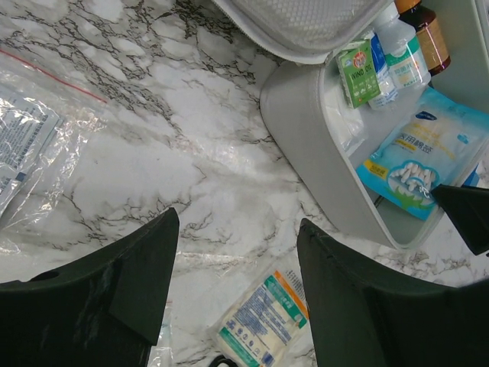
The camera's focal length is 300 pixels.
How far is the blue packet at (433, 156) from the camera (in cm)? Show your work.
Actual size ≈ 9.4 cm
Edge pixels: (398, 126), (460, 178)
Size in the image = √((460 - 398)² + (178 - 126)²) = 81 px
Depth = focal length · actual size / size in the image = 300 · 9.4 / 81 = 34.8 cm
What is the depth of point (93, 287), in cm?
7.1
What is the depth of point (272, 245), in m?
0.325
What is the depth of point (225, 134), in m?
0.283
